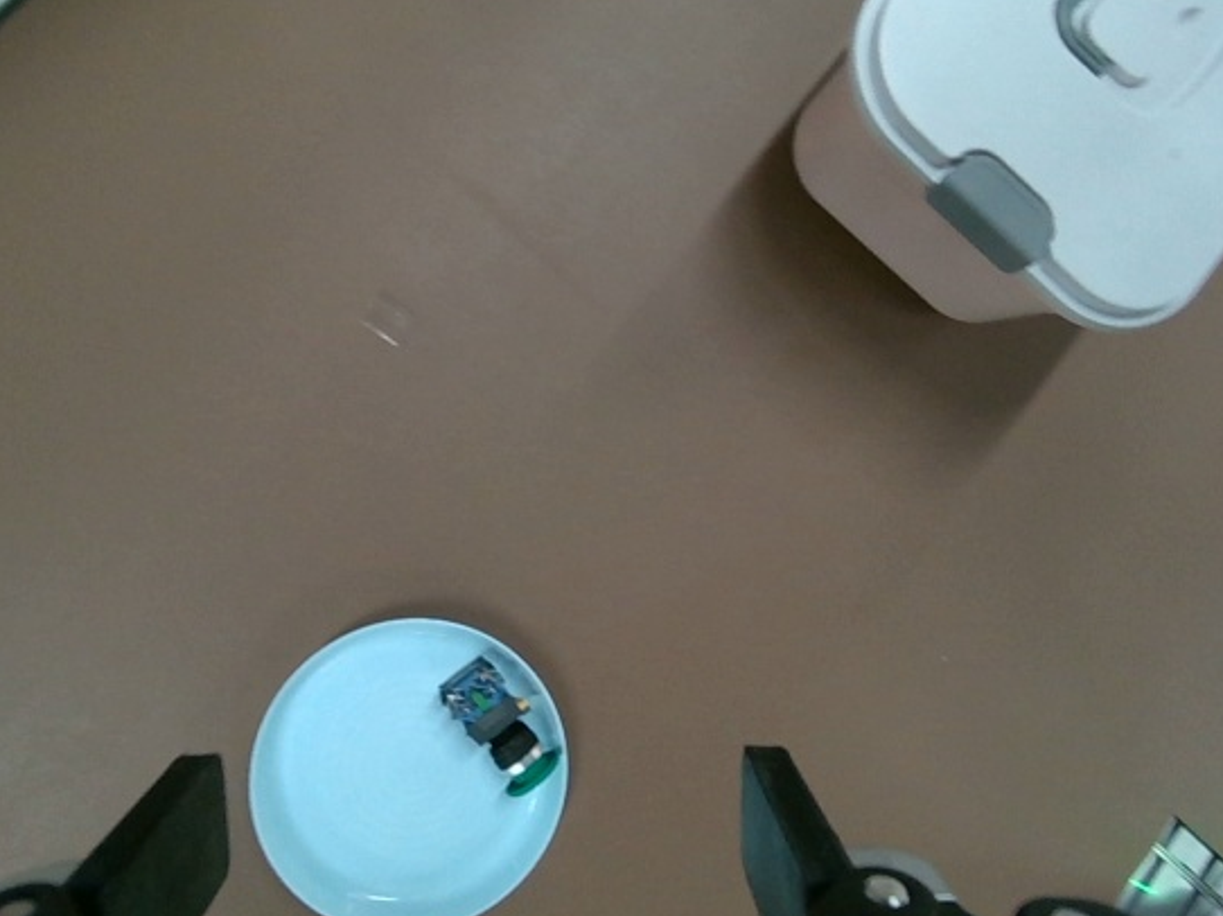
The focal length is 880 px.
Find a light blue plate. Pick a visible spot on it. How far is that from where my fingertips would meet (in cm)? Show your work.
Where the fingertips would meet: at (489, 766), depth: about 16.4 cm
Light blue plate: at (389, 822), depth: about 52.0 cm
Forward = object depth - fingertip depth = 52.0 - 16.4 = 35.6 cm
Right of the fingertips: about -8.2 cm
Down from the fingertips: about 16.9 cm
Total distance = sqrt(forward^2 + right^2 + down^2) = sqrt(35.6^2 + (-8.2)^2 + 16.9^2) = 40.3 cm
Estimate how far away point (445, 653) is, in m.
0.530
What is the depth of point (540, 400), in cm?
55.0
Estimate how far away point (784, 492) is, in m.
0.574
